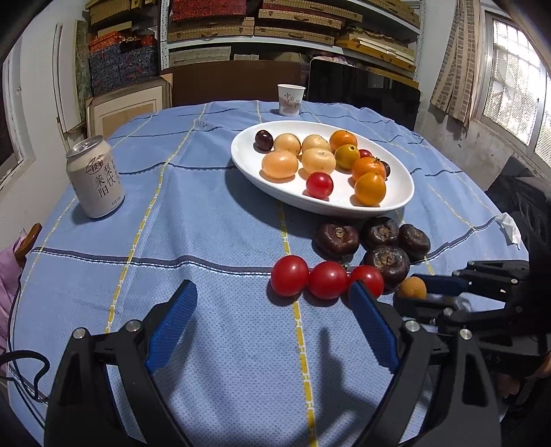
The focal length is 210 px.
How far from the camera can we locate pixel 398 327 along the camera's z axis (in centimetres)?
6.9

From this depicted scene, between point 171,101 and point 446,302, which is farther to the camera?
point 171,101

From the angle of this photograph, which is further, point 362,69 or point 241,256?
point 362,69

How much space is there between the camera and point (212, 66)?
988mm

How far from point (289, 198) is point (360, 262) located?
0.091 m

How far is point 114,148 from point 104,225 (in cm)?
24.3

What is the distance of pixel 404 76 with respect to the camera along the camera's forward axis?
1.154 metres

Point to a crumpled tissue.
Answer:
(510,226)

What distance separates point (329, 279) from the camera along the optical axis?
14.7 cm

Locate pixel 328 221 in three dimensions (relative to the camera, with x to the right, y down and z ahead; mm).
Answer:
(52, -5, 194)

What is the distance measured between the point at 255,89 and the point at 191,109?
0.814 m

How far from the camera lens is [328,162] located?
0.246 m

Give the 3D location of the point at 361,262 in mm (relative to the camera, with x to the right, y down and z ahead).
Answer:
(83, 33, 183)

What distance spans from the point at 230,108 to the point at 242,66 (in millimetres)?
823

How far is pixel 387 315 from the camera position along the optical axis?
0.252 ft

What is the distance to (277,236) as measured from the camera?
0.667ft

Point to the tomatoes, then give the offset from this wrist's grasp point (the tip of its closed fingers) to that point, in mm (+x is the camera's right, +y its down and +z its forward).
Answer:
(289,275), offset (12, -1, 14)

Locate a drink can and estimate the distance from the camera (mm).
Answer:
(95, 176), 168 mm

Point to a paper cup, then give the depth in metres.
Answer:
(291, 99), 0.469 metres

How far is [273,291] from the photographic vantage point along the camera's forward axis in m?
0.161

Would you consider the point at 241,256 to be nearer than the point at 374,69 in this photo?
Yes
